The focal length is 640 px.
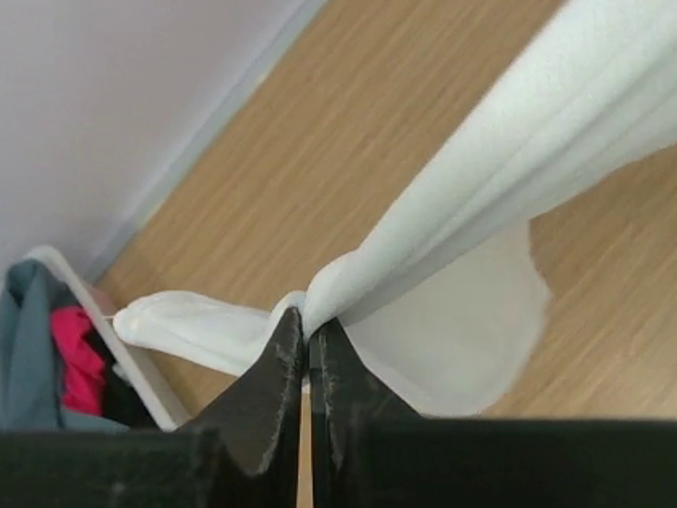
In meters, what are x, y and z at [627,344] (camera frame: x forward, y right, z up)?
(0.523, 0.237, -0.074)

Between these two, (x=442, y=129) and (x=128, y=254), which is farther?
(x=128, y=254)

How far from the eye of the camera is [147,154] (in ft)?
2.40

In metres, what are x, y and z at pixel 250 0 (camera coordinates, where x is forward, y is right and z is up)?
(0.691, -0.098, 0.280)

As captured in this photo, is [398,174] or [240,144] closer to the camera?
[398,174]

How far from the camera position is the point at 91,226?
745 millimetres

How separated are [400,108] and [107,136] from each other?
0.32 meters

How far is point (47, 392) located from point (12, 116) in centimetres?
26.1

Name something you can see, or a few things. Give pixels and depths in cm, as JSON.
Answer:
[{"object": "cloth", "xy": [582, 78], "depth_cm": 13.6}]

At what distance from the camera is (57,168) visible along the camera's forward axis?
0.66 metres

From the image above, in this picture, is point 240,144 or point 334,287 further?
point 240,144

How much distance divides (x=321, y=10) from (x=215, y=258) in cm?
31.3

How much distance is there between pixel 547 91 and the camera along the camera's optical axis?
0.451 ft

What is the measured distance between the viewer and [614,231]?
547mm

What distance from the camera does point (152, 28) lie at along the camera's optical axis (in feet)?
2.06

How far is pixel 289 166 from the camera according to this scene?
69.7 centimetres

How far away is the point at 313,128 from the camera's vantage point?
2.282 ft

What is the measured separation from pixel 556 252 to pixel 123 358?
40.8cm
